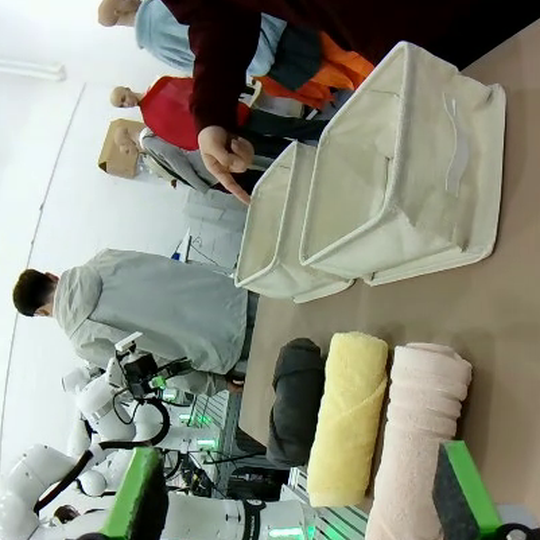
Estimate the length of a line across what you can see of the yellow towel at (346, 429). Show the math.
Real span ≈ 21.8 cm
Edge pixels: (333, 505), (363, 334)
Span in pixels = sqrt((363 - 333)^2 + (505 - 334)^2) = 174 px
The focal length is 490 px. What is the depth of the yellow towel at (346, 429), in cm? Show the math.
Distance from the camera = focal length * real span / span in pixels = 490 * 21.8 / 174 = 61.4 cm
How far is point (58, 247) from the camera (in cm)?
445.8
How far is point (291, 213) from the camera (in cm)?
73.3
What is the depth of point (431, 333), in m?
0.560
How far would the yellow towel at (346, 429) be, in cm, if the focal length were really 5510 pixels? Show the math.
Distance from the camera = focal length * real span / span in pixels = 5510 * 21.8 / 174 = 690.3 cm
